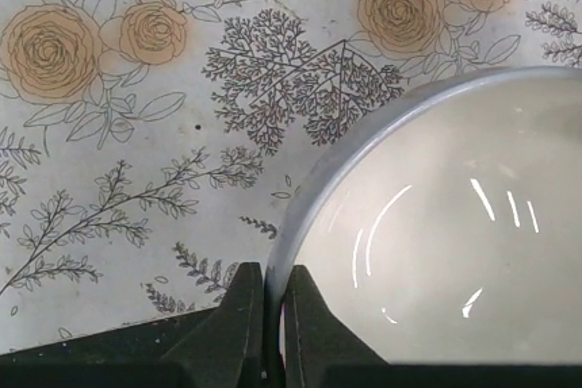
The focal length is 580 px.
[INFO] lateral gap from the jaws to the white bowl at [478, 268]: 5.9 cm right
[INFO] TCP to the white bowl along tool axis: 1.4 cm
